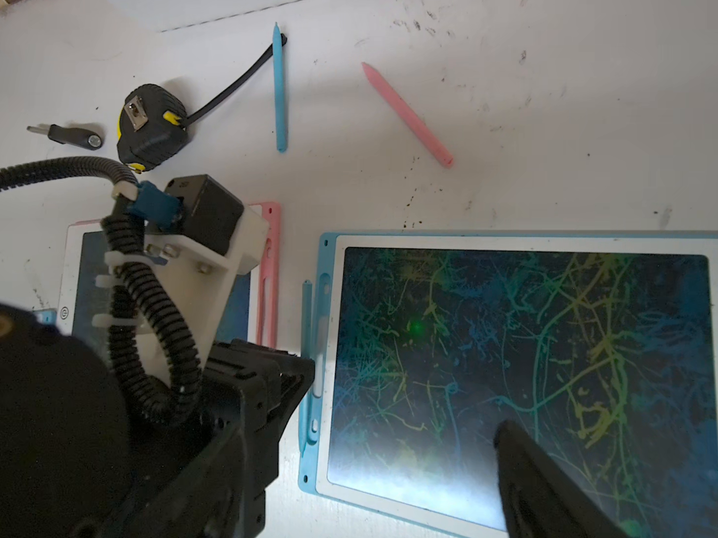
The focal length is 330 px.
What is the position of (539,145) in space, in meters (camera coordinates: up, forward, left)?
(0.081, 0.227, -0.127)

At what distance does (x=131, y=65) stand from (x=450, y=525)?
530mm

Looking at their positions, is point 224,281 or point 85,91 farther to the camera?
point 85,91

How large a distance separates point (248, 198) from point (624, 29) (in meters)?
0.310

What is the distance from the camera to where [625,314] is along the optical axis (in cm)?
19.7

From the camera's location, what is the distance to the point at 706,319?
0.184 meters

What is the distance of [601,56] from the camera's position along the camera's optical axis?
0.220 m

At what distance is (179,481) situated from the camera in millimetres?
75

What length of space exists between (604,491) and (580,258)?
0.418 feet

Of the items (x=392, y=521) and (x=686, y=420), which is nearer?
(x=686, y=420)

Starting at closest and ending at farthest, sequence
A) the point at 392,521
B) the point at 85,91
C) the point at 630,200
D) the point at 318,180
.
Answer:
the point at 630,200 → the point at 392,521 → the point at 318,180 → the point at 85,91

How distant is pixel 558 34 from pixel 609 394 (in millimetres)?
230

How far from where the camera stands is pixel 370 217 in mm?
264

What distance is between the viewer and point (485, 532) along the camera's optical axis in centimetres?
21.3

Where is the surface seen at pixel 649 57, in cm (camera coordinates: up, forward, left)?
(13.0, 21.0, -19.2)

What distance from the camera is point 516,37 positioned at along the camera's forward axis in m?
0.240

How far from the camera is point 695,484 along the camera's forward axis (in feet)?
0.591

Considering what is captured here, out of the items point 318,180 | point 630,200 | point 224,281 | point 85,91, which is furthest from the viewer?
point 85,91

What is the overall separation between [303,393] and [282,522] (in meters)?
0.123

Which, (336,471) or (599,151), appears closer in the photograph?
(599,151)

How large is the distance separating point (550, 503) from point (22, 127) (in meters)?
0.669

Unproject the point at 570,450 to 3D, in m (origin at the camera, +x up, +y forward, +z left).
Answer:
(-0.102, 0.201, -0.127)

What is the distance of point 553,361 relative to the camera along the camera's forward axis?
207 millimetres
